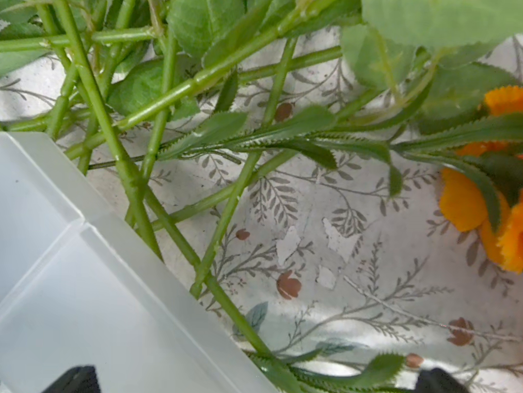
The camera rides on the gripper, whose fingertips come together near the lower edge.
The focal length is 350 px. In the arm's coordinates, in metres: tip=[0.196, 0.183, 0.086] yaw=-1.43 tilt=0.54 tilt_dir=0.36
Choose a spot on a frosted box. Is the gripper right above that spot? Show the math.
Frosted box: at (123, 313)
Where the gripper would land: (281, 308)
Gap right in the picture ≈ -0.052 m
Gap up in the picture ≈ 0.010 m
Picture right, in the arm's axes = (cos(yaw), sin(yaw)) = (cos(-1.43), sin(-1.43)) = (0.140, -0.990)
Picture up, in the arm's axes = (-sin(yaw), cos(yaw)) = (0.990, 0.140)
Move = gap right · picture right + gap up · picture up = -0.052 · (0.140, -0.990) + 0.010 · (0.990, 0.140) = (0.003, 0.053) m
Goal = tip + move = (0.196, 0.183) + (0.003, 0.053) = (0.199, 0.236) m
Length of the move = √(0.003² + 0.053²) = 0.053 m
Lined up (within 0.02 m)? 0.053 ≥ 0.02, so no
